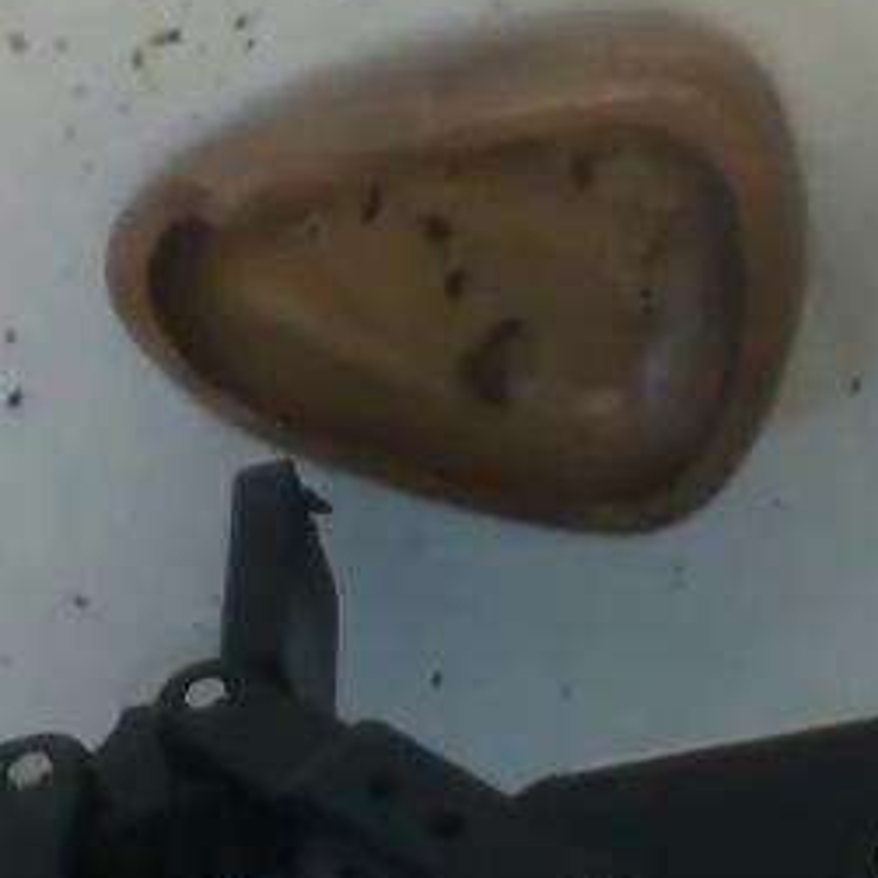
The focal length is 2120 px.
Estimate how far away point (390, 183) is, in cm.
29.3
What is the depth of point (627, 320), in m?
0.30
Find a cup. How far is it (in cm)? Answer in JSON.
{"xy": [480, 264], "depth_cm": 30.1}
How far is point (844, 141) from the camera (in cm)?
29.6
